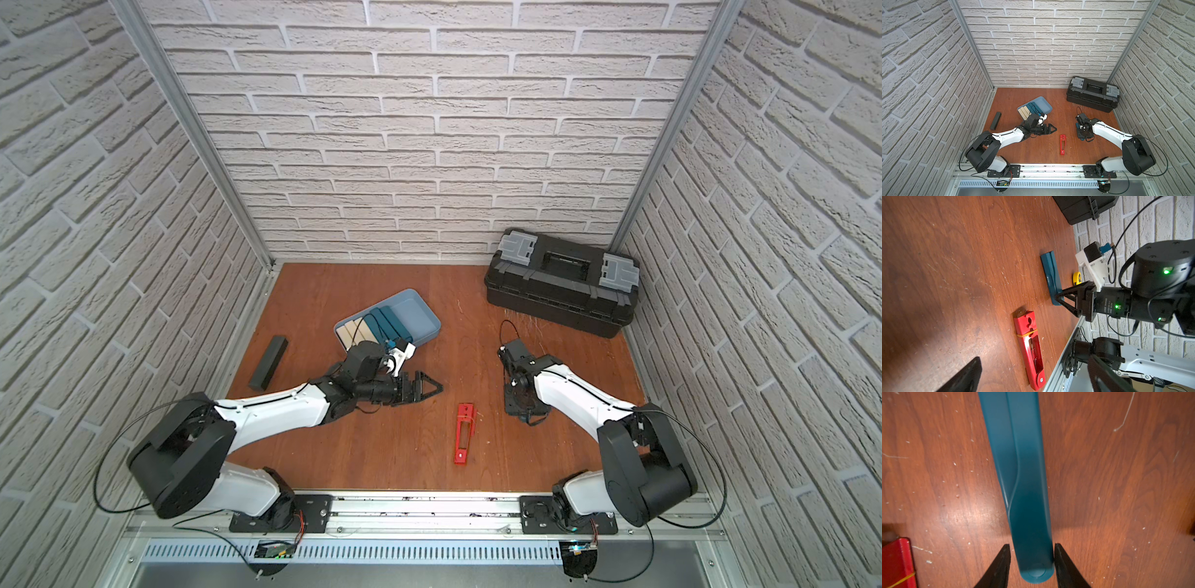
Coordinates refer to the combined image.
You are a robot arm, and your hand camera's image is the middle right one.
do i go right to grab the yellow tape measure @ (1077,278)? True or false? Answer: True
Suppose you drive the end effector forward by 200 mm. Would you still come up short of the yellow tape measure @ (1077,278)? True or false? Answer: True
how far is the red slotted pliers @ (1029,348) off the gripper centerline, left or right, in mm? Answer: The side offset from the fingertips to the red slotted pliers @ (1029,348) works out to 13 mm to the left.
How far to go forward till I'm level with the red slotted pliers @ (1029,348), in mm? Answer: The axial distance from the jaws to the red slotted pliers @ (1029,348) is 81 mm.
